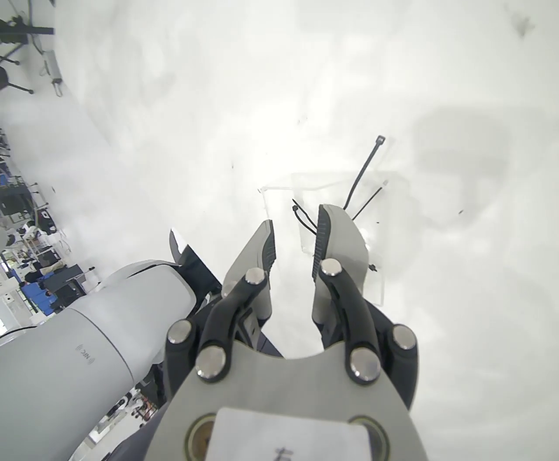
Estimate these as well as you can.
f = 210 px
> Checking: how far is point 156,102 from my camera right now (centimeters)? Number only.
23.7
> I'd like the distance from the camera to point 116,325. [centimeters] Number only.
37.1
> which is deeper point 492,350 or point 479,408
point 479,408
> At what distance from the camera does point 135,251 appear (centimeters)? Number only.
224.3
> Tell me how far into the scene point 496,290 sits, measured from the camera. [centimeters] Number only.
15.0
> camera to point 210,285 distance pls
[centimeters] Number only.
59.4
